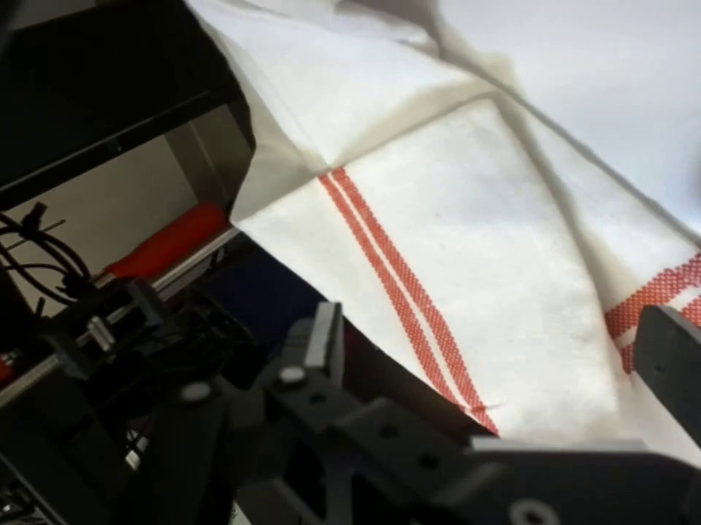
Q: Give a pixel on the towel, and its distance along the optical axis in centimeters. (Use 'None' if it's out of view.)
A: x=472, y=255, 22.0 cm
